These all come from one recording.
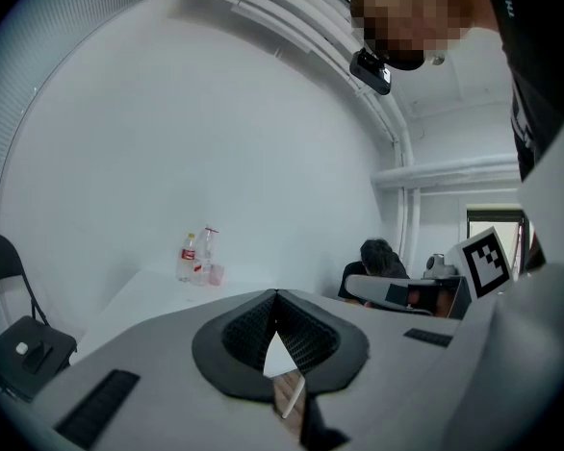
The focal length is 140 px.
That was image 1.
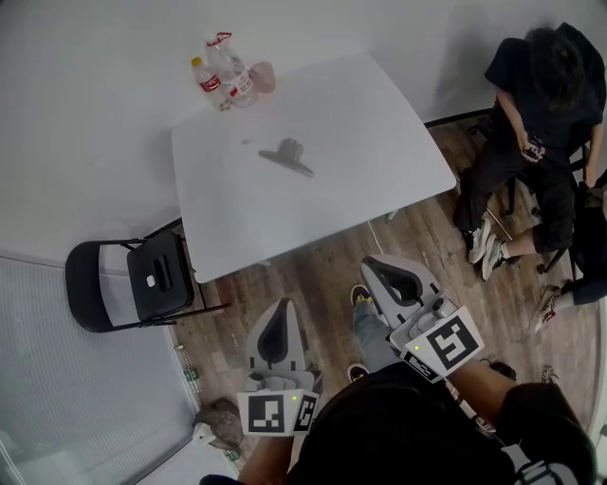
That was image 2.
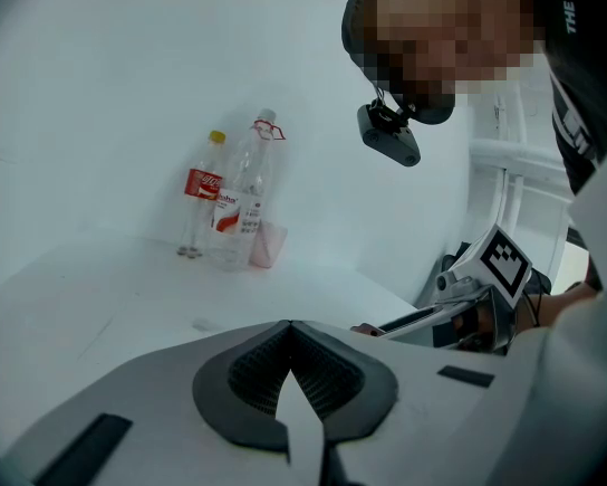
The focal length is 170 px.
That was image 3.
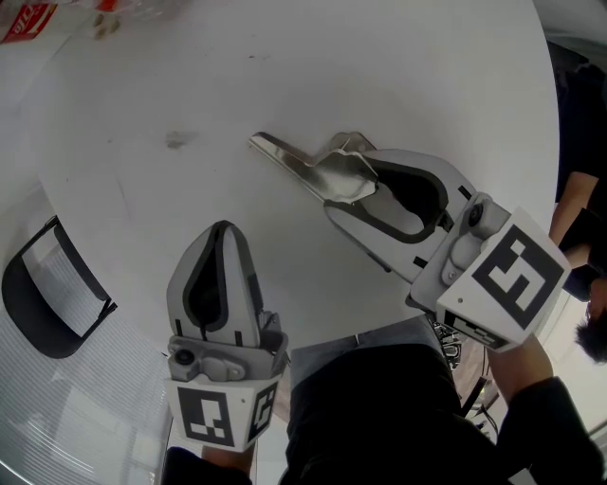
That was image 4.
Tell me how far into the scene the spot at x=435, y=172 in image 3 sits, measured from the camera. roughly 793 mm
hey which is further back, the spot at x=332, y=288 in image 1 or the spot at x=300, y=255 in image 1 the spot at x=332, y=288 in image 1
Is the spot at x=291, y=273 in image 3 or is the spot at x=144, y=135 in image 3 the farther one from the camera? the spot at x=291, y=273 in image 3
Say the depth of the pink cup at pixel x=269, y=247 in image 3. roughly 387 mm
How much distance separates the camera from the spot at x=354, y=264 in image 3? roughly 655 mm
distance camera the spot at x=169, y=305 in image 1 roughly 397 mm
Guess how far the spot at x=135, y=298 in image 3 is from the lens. roughly 154 mm
